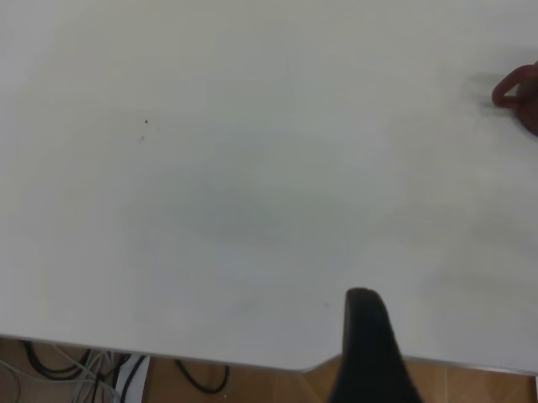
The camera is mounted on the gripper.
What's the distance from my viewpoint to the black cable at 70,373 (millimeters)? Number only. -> 1500
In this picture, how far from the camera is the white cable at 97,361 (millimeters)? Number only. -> 1513
